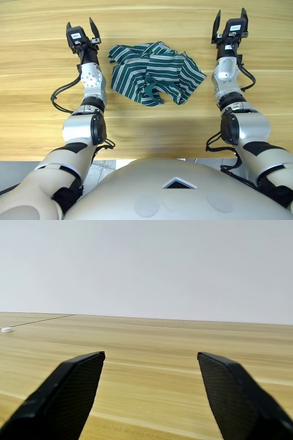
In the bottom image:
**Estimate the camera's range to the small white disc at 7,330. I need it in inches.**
approx. 17.2 in

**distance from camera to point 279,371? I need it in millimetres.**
approx. 244 mm

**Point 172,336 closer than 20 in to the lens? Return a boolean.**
true

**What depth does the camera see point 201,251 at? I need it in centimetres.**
approx. 47.1 cm

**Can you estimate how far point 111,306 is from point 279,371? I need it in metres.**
approx. 0.579 m

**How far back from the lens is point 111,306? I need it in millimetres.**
approx. 612 mm

